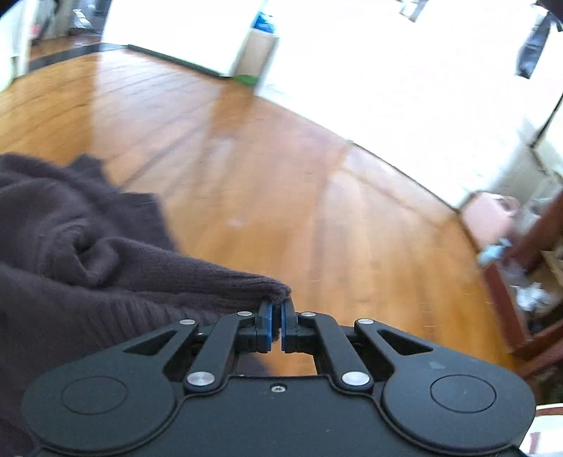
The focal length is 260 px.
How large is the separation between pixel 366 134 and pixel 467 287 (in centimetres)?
77.4

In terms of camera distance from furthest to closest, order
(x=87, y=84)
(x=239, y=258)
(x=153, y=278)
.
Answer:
(x=87, y=84), (x=239, y=258), (x=153, y=278)

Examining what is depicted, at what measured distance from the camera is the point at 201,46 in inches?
34.23

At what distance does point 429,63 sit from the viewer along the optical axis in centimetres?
76.5

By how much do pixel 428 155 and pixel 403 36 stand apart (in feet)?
1.860

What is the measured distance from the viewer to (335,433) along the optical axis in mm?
40

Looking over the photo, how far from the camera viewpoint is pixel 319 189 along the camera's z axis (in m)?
0.555

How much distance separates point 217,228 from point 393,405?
1.099ft

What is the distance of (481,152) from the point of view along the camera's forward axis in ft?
3.072

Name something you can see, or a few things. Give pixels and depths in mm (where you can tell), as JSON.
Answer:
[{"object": "wooden floor", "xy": [282, 196], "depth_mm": 474}, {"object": "dark wood shelf", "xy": [520, 281]}, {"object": "sweater", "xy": [70, 239]}]

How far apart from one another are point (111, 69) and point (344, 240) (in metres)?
0.951

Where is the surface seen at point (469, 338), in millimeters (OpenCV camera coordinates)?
(424, 207, 431)

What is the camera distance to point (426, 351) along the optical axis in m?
0.068

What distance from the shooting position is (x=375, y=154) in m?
1.017

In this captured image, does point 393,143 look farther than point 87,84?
Yes

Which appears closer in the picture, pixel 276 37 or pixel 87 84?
pixel 87 84

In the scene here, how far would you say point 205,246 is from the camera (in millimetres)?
325

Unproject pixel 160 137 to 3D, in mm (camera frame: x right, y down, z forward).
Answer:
(-224, -206, 447)
